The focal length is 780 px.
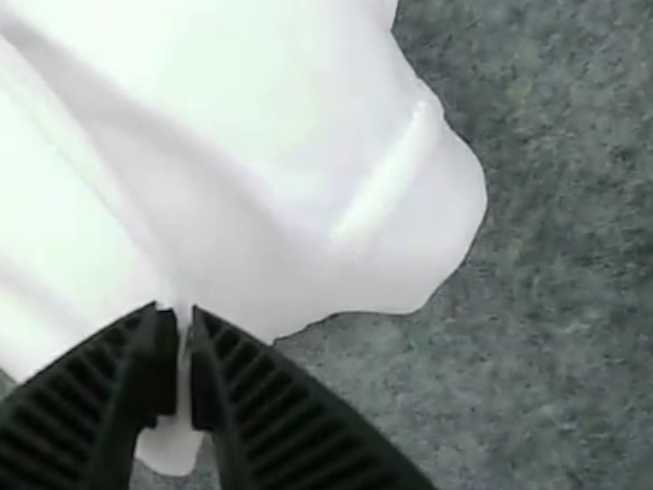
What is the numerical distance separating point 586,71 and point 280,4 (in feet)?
0.258

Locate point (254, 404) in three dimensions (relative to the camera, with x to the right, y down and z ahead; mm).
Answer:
(-10, 23, 111)

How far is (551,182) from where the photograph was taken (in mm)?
209

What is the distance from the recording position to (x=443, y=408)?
24.2 cm

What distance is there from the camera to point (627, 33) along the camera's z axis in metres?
0.192

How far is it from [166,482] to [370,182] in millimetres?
137

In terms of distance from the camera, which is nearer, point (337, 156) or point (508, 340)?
point (337, 156)

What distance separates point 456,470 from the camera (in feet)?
0.836

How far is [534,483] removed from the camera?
26.0 centimetres

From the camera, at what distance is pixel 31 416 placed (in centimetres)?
10.0

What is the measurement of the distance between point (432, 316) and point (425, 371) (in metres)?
0.019

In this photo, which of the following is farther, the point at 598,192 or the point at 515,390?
the point at 515,390

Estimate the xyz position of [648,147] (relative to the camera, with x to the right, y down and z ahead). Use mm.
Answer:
(79, -24, 207)

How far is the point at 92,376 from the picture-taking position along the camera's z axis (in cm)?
11.2

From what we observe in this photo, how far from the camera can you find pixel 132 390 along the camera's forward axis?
0.114m

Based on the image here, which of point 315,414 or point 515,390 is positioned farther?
point 515,390

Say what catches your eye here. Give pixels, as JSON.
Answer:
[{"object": "white shirt", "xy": [204, 133]}]

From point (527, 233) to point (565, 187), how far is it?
15mm
